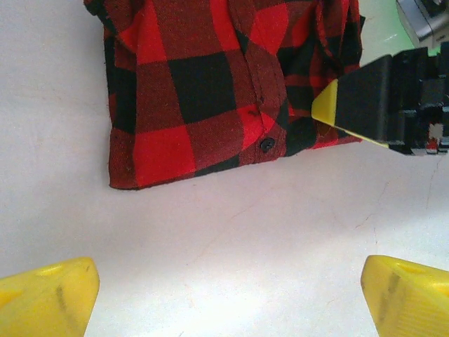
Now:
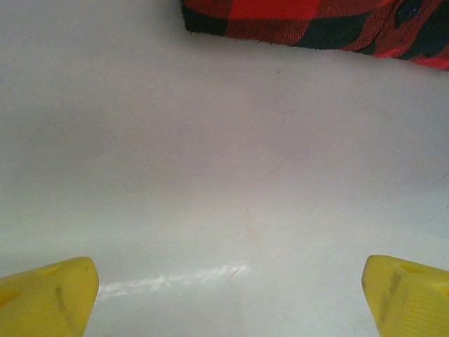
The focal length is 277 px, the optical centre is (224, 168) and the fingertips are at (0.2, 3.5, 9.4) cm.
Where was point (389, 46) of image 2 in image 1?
[270, 158]
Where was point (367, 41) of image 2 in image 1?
[250, 161]
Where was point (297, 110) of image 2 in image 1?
[215, 206]
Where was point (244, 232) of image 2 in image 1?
[186, 302]
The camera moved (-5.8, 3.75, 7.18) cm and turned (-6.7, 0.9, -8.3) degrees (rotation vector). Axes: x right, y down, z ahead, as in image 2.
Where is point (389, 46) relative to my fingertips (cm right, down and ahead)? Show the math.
Match in image 1: (270, 158)
Lens distortion: small
With the camera's turn undone = (270, 158) rotated by (6.7, -0.9, 8.3) degrees = (269, 132)
Shift in x = 269 - 389 = -120 px
Pixels from centre = 269 - 224 = 45 px
Depth = (focal length * move right - pixels from centre * move ahead) / shift = (277 * (-5.8) - 45 * 7.18) / (-120) = (-1606.6 - 323.1) / (-120) = -1929.7 / (-120) = 16.1 cm
Right of the camera ~ 9.7 cm
Down from the camera ~ -7.2 cm
Offset = (right, down, depth) - fingertips = (9.7, -7.2, 16.1) - (0.2, 3.5, 9.4) = (9.5, -10.7, 6.7) cm
Between the fingers? no
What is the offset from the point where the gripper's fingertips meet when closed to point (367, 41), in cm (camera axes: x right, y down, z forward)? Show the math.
Match in image 1: (250, 161)
Lens distortion: small
With the camera's turn undone = (250, 161) rotated by (6.7, -0.9, 8.3) degrees = (249, 132)
Shift in x = 249 - 367 = -118 px
Pixels from centre = 249 - 224 = 25 px
Depth = (focal length * move right - pixels from centre * move ahead) / shift = (277 * (-5.8) - 25 * 7.18) / (-118) = (-1606.6 - 179.5) / (-118) = -1786.1 / (-118) = 15.1 cm
Right of the camera ~ 7.9 cm
Down from the camera ~ -7.1 cm
Offset = (right, down, depth) - fingertips = (7.9, -7.1, 15.1) - (0.2, 3.5, 9.4) = (7.7, -10.6, 5.7) cm
Between the fingers? no
